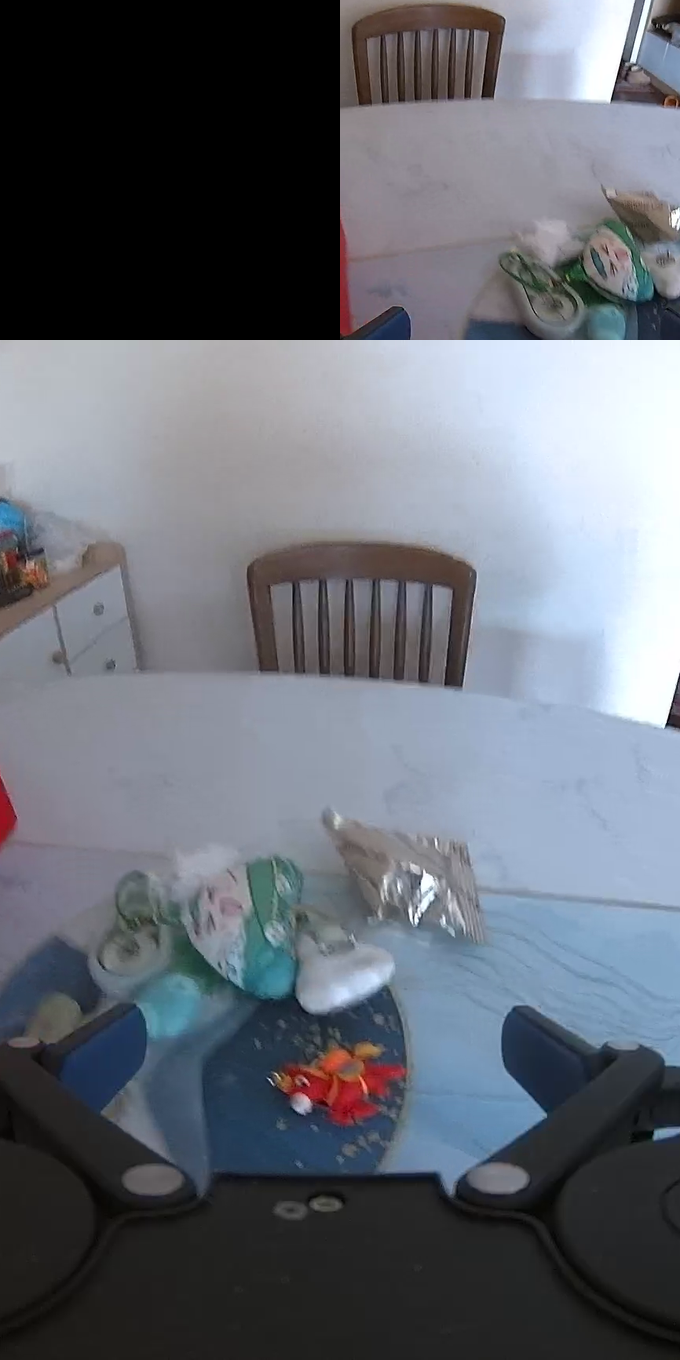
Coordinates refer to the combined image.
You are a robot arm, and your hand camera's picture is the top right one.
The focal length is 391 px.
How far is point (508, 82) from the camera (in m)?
1.296
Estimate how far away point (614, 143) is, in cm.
54.9
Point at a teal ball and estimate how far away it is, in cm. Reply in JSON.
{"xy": [605, 326], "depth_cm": 28.9}
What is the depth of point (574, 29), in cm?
124.8
